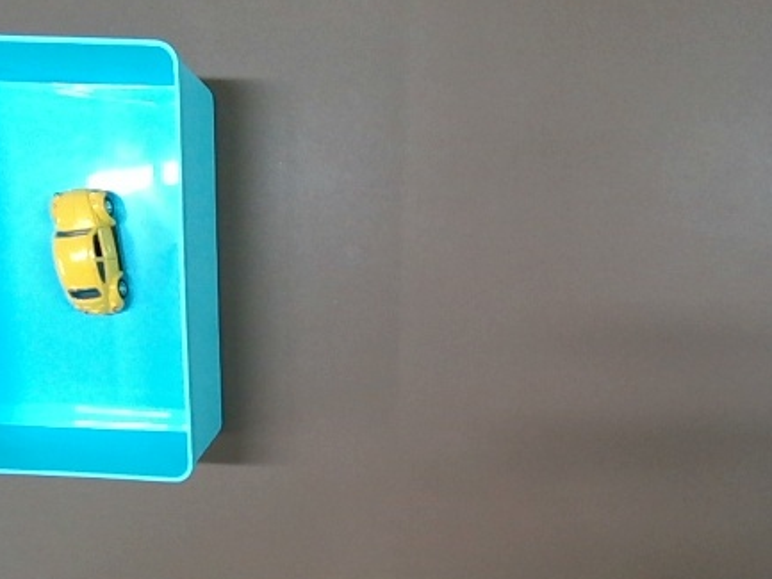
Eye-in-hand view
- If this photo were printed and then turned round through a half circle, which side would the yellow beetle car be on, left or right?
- right
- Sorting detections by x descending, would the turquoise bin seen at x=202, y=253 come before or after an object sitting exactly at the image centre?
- after
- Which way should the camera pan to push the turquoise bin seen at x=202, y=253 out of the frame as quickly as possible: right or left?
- right
